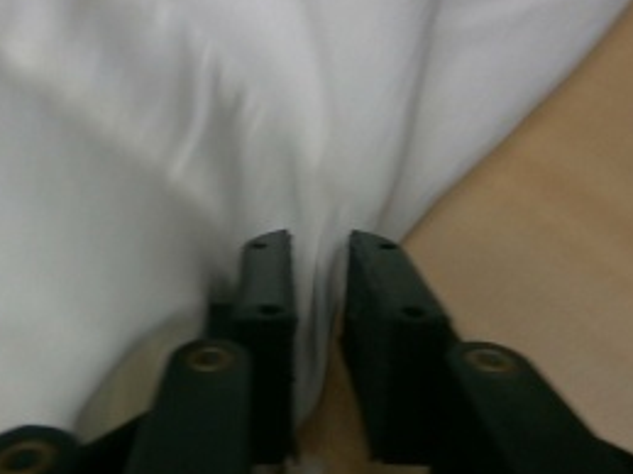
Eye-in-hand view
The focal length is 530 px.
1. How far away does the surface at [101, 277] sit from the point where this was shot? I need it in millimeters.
107
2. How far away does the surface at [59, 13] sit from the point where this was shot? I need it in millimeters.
154
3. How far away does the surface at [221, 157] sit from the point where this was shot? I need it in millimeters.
128
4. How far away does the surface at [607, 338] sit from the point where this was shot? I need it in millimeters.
137
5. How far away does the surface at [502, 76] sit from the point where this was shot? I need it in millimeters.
155
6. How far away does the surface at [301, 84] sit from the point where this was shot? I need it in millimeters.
137
